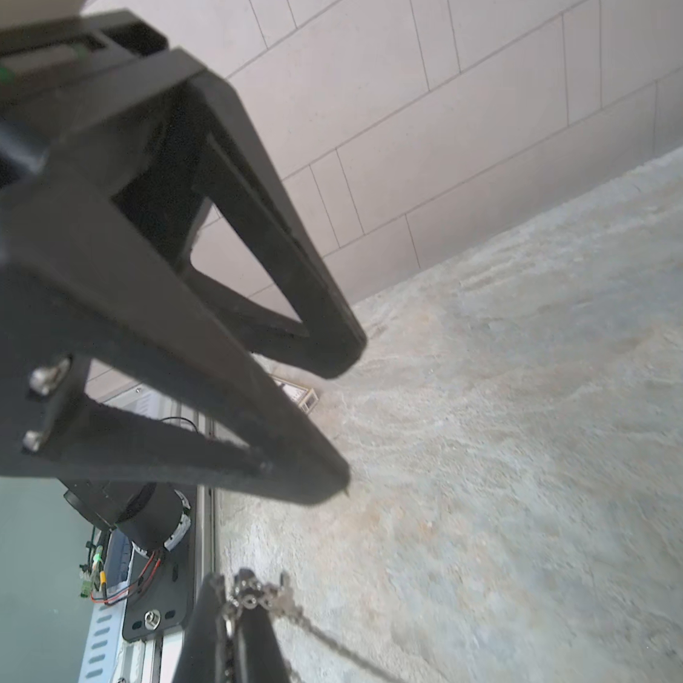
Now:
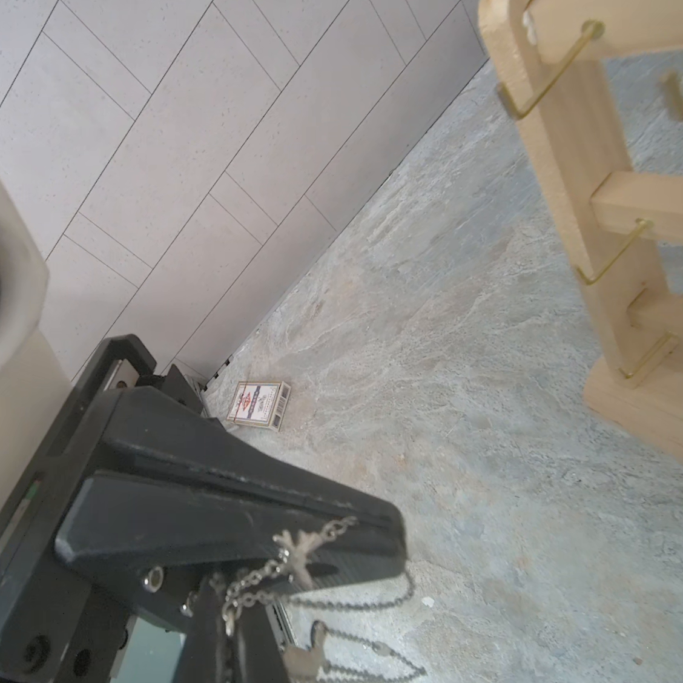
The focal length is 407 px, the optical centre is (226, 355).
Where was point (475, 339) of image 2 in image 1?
[567, 430]
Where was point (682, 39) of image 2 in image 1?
out of view
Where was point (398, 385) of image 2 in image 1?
[449, 444]
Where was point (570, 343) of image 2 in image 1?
out of view
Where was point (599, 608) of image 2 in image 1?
out of view
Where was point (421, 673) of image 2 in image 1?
out of view
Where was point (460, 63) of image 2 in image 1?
[625, 150]
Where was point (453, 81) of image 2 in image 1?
[609, 166]
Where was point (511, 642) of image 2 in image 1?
out of view
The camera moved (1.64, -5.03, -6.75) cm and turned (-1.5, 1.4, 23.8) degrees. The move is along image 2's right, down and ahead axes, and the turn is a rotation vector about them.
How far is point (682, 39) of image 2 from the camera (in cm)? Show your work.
In image 1: out of view, so can't triangulate
Depth by eye ≈ 10.9 cm
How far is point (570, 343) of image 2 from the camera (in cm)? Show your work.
In image 1: out of view, so can't triangulate
Depth by eye ≈ 33.3 cm
